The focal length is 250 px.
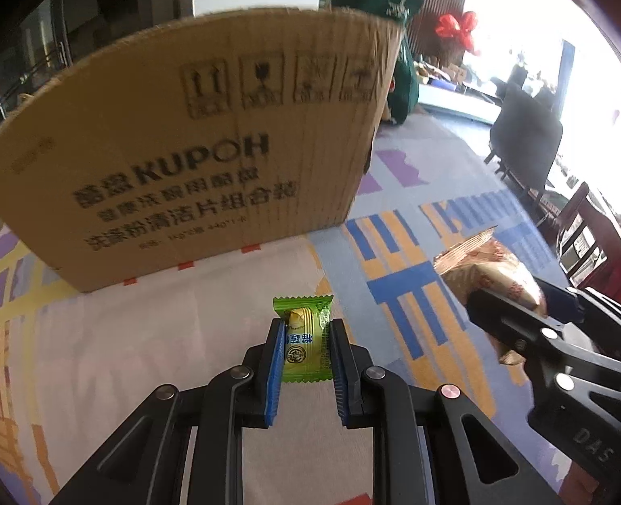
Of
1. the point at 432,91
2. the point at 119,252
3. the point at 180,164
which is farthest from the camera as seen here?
the point at 432,91

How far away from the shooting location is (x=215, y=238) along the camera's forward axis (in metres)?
0.15

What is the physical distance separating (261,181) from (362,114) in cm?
6.3

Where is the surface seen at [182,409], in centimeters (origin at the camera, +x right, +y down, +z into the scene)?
(-4.1, 5.0, 6.0)

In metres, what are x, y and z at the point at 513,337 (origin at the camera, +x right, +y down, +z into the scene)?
(0.084, 0.034, 0.073)

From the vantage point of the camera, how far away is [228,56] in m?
0.07

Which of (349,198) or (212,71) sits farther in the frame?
(349,198)

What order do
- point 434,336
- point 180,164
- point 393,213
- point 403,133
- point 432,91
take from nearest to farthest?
point 180,164 < point 434,336 < point 393,213 < point 403,133 < point 432,91

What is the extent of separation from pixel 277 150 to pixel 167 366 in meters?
0.14

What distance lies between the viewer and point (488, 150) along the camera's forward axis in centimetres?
186.4

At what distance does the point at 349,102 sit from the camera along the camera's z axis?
99 mm

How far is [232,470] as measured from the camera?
0.04 metres

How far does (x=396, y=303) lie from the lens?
16.4 centimetres

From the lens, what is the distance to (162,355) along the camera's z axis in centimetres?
12.9

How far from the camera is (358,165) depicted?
140 millimetres

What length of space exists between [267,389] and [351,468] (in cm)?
9.6

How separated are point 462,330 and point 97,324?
27.9cm

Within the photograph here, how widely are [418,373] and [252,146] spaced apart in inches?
6.43

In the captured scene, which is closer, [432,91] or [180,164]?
[180,164]

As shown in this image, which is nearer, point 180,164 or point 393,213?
point 180,164

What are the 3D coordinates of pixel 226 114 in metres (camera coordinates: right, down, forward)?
(-0.034, -0.057, 0.086)

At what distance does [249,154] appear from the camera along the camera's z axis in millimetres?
108

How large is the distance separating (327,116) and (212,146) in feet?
0.18
